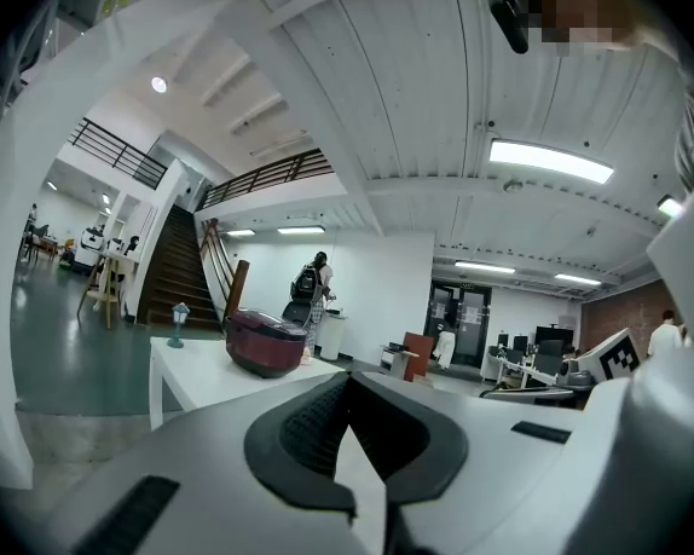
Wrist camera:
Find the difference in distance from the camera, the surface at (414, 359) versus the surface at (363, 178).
Looks like 0.41m.
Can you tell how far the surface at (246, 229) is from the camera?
I'd estimate 4.36m.
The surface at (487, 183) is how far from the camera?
Its depth is about 1.70m.
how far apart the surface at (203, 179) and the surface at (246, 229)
Estimated: 4.68m.
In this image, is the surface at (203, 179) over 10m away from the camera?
no
